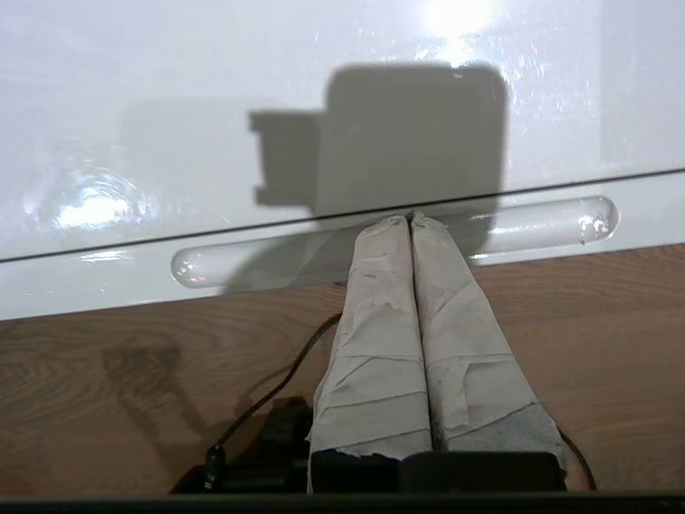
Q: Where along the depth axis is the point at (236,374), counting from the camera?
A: 32.6 inches
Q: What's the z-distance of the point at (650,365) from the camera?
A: 27.7 inches
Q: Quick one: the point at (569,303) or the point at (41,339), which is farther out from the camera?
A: The point at (41,339)
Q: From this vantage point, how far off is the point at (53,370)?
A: 35.0 inches
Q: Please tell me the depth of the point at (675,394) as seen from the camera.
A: 27.9 inches
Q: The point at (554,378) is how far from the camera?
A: 28.9 inches
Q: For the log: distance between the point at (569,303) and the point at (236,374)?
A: 22.7 inches
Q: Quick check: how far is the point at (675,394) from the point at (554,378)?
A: 7.7 inches
